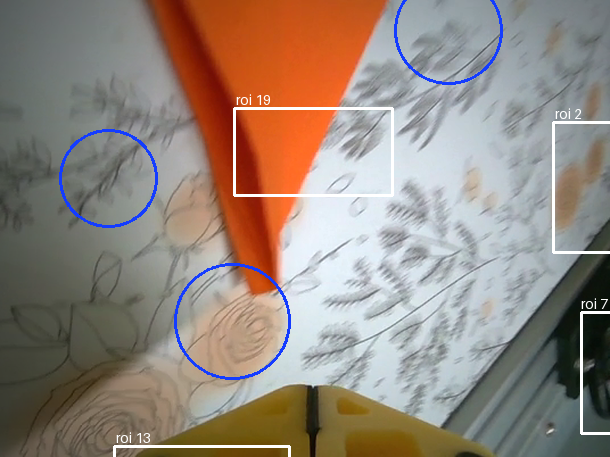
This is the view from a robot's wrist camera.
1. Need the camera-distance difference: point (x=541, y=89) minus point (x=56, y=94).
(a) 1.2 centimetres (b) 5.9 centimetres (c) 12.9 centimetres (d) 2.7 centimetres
(c) 12.9 centimetres
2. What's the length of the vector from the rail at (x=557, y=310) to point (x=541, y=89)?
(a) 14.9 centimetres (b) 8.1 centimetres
(a) 14.9 centimetres
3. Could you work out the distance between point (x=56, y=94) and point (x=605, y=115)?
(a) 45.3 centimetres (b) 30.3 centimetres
(b) 30.3 centimetres
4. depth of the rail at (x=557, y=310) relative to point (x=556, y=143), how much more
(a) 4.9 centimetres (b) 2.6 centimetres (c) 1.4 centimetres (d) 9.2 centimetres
(a) 4.9 centimetres
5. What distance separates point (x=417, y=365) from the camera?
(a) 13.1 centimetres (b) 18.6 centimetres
(b) 18.6 centimetres
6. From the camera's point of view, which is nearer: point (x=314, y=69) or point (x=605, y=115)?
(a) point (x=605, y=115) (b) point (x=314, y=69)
(b) point (x=314, y=69)
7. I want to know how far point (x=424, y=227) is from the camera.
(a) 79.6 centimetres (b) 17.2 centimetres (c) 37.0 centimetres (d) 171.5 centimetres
(b) 17.2 centimetres
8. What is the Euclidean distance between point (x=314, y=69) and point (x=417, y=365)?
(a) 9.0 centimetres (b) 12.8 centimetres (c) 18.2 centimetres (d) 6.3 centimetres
(b) 12.8 centimetres
